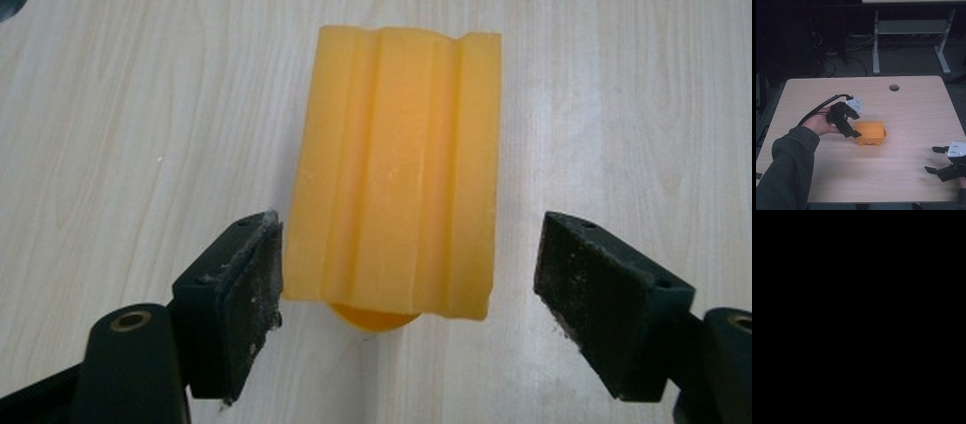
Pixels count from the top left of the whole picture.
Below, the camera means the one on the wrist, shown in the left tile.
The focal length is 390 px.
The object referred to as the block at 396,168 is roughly 12 centimeters long.
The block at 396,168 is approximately 7 centimeters in width.
